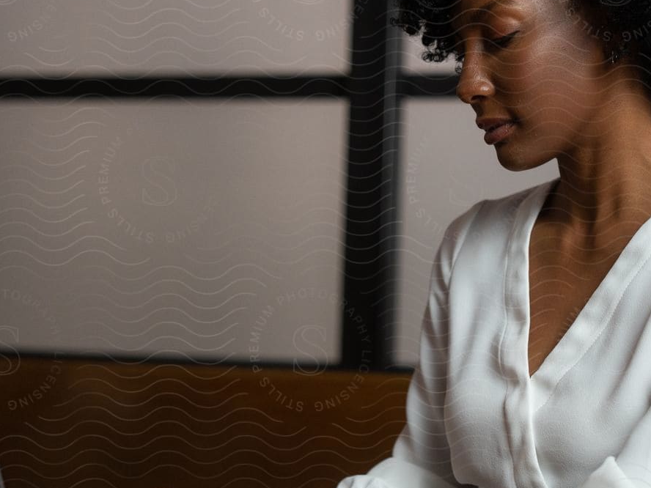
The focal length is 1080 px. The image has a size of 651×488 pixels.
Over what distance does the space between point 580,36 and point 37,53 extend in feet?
4.29

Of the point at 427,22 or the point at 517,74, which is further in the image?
the point at 427,22

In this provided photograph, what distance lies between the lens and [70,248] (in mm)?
1948

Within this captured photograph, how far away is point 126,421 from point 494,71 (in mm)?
1040

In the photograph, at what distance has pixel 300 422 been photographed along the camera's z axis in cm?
177

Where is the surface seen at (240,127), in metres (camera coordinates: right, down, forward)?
(-0.15, -0.21, 2.01)

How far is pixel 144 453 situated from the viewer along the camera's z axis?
71.8 inches

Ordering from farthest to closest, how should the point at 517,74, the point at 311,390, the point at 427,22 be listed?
the point at 311,390 → the point at 427,22 → the point at 517,74

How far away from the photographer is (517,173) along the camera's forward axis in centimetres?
186

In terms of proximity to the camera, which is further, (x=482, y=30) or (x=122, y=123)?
(x=122, y=123)

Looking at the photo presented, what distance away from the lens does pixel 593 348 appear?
1.01 meters

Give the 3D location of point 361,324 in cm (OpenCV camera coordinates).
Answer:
(6, 14, 190)

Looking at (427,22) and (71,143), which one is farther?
(71,143)

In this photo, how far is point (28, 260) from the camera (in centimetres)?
191

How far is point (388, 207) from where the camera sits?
1.86 m

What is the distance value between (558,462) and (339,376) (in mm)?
796

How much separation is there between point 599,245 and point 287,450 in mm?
831

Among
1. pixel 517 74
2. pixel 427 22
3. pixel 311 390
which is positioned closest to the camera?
pixel 517 74

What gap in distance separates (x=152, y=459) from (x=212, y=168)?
540mm

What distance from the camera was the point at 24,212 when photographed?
2.01m

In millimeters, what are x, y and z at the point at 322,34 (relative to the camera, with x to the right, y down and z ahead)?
(-5, -378, 1968)

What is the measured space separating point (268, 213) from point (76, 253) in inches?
13.7

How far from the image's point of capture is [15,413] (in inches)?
74.5
